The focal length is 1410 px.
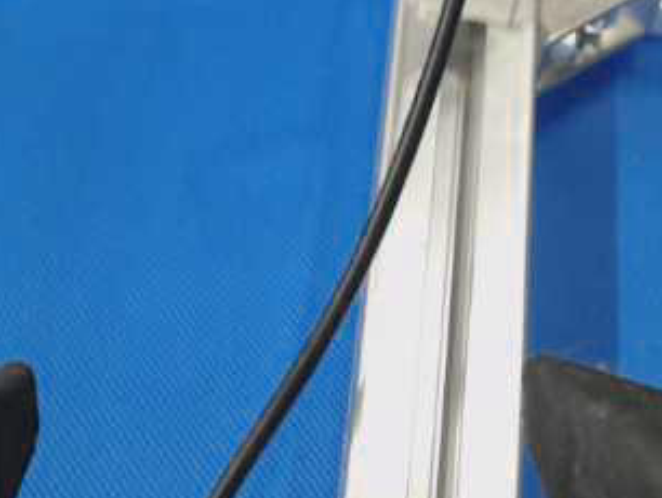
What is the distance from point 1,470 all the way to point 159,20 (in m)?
0.187

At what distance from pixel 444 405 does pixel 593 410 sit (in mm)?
108

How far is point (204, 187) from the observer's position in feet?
0.955

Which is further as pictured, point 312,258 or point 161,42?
point 161,42

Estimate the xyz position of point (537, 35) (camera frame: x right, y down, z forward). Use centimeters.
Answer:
(4.1, -4.2, 28.1)

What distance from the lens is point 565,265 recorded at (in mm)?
284

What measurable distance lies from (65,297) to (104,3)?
0.079 meters

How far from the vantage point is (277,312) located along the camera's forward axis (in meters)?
0.275

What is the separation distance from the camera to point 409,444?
0.762 feet

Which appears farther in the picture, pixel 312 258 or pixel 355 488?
pixel 312 258

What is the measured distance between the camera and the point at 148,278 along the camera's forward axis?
27.8cm

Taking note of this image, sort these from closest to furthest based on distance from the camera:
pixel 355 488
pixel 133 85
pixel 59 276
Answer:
pixel 355 488 < pixel 59 276 < pixel 133 85

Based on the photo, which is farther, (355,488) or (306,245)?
(306,245)

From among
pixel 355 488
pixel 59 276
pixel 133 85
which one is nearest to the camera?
pixel 355 488

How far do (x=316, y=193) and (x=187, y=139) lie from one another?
3.0 centimetres

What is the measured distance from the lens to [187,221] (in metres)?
0.286

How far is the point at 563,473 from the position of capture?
0.466 feet

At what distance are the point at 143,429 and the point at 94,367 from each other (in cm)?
1.7

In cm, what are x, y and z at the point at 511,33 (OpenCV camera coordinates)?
(3.5, -4.2, 28.0)

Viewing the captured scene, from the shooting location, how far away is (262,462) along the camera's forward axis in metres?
0.256

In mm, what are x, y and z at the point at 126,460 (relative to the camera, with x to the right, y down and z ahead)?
(-37, 39, 255)

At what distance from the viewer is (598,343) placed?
0.899 feet
